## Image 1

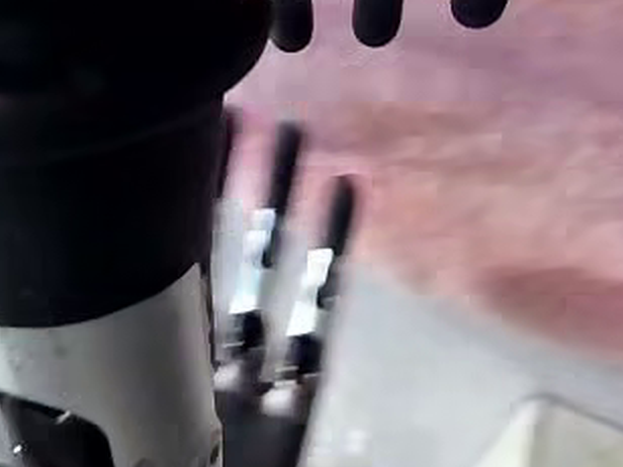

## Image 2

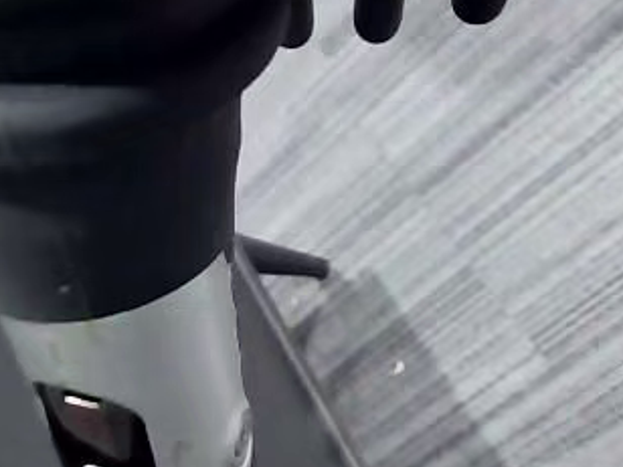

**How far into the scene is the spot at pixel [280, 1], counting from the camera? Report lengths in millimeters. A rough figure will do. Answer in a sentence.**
Its depth is about 61 mm.

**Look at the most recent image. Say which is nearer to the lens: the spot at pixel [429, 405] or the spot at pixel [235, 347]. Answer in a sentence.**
It looks like the spot at pixel [235, 347] is nearer.

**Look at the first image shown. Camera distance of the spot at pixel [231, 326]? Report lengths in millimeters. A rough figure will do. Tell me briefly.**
Depth: 232 mm.

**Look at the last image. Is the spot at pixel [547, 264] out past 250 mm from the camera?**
Yes.

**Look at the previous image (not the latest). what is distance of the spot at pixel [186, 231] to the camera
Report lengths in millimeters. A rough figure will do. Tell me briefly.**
Estimated at 68 mm.

